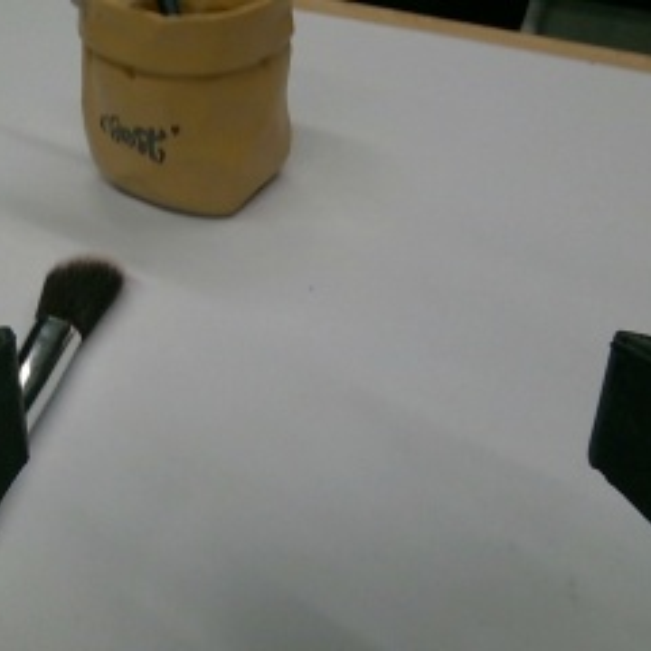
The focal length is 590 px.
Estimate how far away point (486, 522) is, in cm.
14.5
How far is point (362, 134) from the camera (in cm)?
28.8
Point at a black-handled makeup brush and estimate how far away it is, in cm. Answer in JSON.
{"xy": [63, 316], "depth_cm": 18.3}
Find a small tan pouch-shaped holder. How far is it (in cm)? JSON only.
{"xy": [185, 107], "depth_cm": 20.2}
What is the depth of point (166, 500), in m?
0.152
